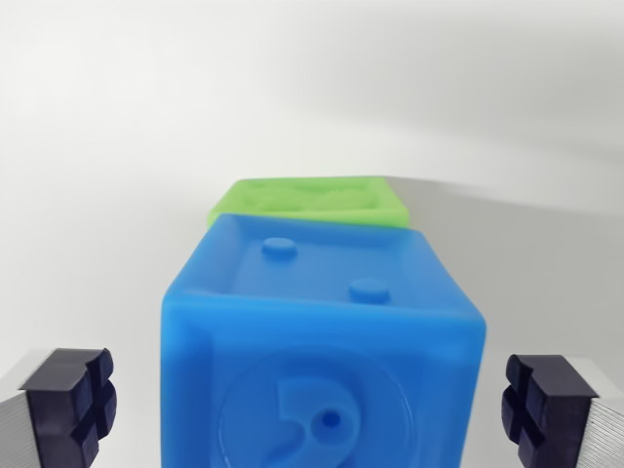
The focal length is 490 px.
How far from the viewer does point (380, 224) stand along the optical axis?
129 millimetres

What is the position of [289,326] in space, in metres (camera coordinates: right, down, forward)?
(-0.005, 0.015, 0.081)

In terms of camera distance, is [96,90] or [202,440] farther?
[96,90]

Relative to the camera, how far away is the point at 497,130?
6.69 inches

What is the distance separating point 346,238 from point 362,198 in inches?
1.32

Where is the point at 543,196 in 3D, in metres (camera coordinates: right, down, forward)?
(0.079, -0.014, 0.176)

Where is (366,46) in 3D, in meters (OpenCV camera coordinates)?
(0.015, -0.062, 0.162)

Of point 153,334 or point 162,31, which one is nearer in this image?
point 162,31

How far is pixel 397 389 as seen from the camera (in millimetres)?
85

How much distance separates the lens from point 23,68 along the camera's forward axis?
0.539 ft

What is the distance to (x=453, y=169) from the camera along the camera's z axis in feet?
0.570

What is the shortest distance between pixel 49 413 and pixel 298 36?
12.8 centimetres

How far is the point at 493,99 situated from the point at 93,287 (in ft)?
0.521

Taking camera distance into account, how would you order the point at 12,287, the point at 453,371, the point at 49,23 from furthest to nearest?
the point at 12,287 → the point at 49,23 → the point at 453,371

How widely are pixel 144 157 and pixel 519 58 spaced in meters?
0.130

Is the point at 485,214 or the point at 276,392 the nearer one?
the point at 276,392

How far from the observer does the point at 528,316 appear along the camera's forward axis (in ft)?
0.622

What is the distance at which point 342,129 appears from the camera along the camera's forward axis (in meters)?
0.170

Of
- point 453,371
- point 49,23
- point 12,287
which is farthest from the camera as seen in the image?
point 12,287

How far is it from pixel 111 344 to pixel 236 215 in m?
0.100

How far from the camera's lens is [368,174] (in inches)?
6.86

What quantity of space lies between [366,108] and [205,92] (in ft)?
0.179

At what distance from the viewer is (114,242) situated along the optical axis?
0.181 metres
